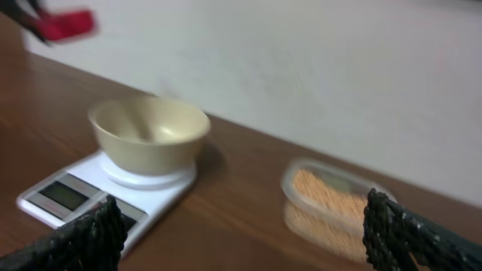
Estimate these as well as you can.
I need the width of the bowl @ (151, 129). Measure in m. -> 0.141 meters
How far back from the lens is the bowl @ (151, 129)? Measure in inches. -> 17.0 inches
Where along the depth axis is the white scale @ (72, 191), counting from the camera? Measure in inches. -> 12.4 inches
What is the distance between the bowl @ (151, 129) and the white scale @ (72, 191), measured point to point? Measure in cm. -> 15.7 centimeters
